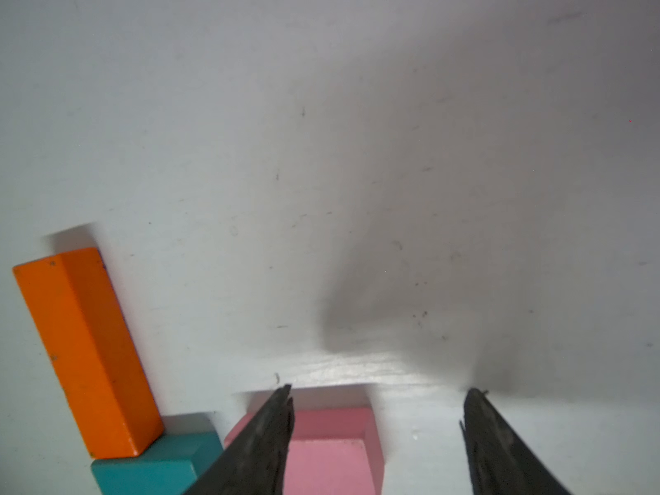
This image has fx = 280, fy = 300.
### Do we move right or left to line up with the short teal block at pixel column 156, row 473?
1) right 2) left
2

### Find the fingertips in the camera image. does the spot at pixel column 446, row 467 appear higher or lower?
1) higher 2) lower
2

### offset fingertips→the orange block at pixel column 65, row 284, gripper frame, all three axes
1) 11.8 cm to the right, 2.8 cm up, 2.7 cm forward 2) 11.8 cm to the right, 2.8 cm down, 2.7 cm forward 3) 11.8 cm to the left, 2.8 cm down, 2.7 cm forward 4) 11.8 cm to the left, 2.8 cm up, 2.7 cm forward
4

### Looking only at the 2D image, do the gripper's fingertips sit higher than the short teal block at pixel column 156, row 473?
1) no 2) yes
2

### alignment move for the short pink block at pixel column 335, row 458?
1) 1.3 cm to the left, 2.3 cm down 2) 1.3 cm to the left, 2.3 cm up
1

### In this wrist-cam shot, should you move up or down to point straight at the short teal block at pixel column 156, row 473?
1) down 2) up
1

